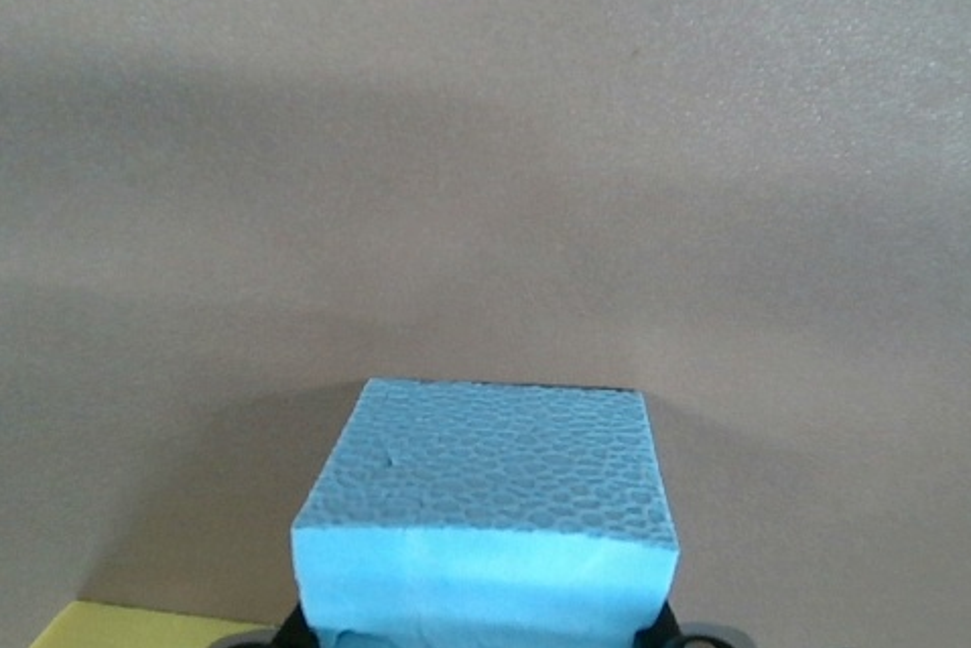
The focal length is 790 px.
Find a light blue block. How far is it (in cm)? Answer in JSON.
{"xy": [484, 537], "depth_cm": 11.6}
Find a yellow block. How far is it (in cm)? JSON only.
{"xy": [159, 646], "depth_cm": 17.6}
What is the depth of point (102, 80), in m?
0.154
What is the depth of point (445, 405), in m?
0.158
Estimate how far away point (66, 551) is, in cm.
18.0
